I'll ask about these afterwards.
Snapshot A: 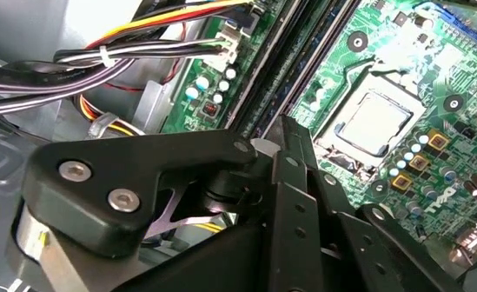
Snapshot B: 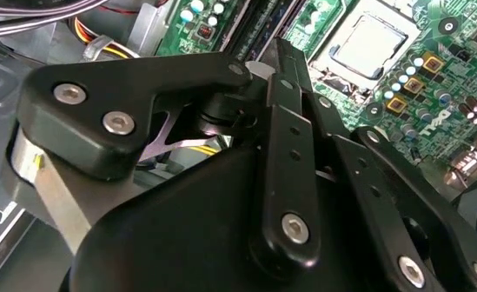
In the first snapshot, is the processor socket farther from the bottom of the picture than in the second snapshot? no
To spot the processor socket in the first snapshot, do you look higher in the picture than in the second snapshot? no
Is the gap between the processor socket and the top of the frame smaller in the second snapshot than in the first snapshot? yes
